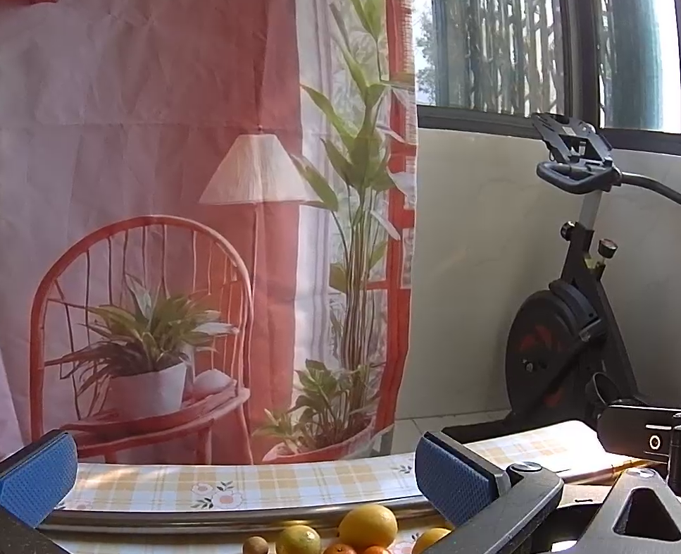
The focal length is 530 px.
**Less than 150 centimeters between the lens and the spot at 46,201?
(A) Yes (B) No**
A

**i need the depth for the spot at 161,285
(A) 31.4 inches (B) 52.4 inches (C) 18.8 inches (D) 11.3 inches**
A

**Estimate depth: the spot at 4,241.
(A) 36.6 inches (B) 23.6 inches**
B

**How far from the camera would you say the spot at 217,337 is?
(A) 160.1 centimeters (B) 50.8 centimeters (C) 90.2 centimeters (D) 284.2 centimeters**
C

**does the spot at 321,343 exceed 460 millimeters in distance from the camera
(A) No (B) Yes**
B

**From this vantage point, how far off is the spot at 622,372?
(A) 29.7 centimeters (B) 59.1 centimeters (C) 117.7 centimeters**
C

